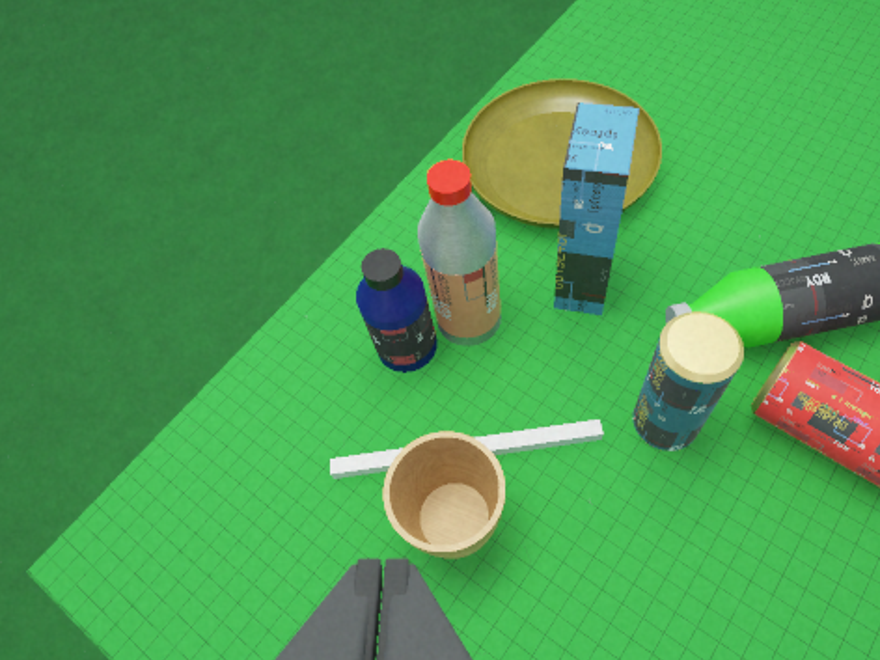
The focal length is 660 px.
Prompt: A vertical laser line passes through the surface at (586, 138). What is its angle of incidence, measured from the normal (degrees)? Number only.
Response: 0

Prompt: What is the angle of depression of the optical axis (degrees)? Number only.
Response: 59

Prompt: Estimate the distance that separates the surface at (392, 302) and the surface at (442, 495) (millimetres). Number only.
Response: 158

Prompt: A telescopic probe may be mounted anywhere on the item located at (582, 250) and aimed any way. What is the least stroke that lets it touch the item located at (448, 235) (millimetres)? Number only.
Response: 49

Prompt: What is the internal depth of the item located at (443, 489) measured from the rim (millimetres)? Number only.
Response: 75

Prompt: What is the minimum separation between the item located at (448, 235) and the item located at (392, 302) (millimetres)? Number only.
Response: 5

